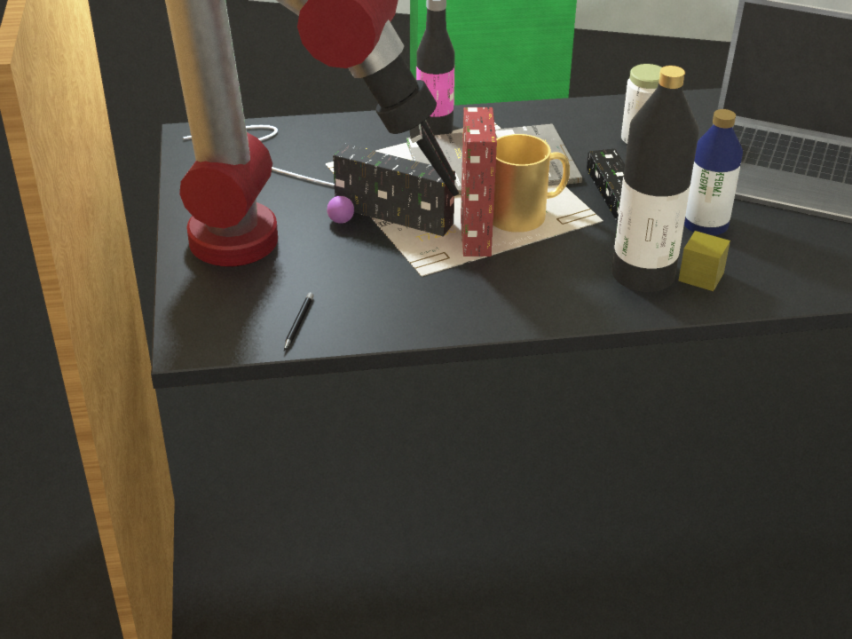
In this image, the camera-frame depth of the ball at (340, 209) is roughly 1.8 m.
